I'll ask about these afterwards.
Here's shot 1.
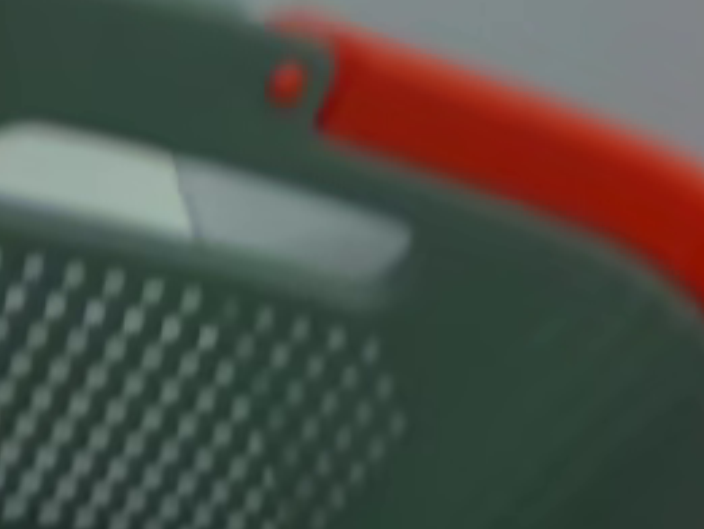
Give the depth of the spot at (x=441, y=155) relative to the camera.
Roughly 37.0cm.
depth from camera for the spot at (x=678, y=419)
39.6cm.
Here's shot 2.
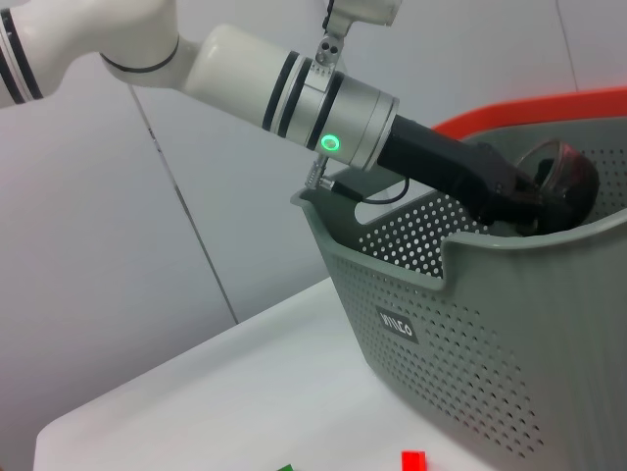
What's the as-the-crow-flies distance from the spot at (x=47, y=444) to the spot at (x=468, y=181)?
Best guess: 59.4cm.
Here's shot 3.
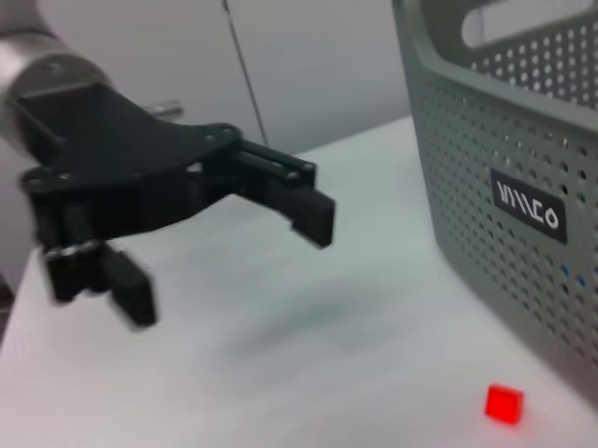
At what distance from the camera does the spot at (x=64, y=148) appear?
25.4cm from the camera.
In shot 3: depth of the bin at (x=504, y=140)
The camera is 26.6cm from the bin at (x=504, y=140).
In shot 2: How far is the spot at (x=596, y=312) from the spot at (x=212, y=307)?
It's about 68.5cm.
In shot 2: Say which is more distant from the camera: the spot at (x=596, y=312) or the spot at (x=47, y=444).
The spot at (x=47, y=444), I'd say.
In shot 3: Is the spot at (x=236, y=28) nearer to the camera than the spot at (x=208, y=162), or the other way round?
The spot at (x=208, y=162), it seems.
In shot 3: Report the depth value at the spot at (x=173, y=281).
Somewhere near 49.8cm.
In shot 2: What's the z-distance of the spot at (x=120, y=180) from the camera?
Roughly 81.5cm from the viewpoint.
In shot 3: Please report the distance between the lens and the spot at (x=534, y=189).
Maybe 25.6cm.
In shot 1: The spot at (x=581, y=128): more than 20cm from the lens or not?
yes
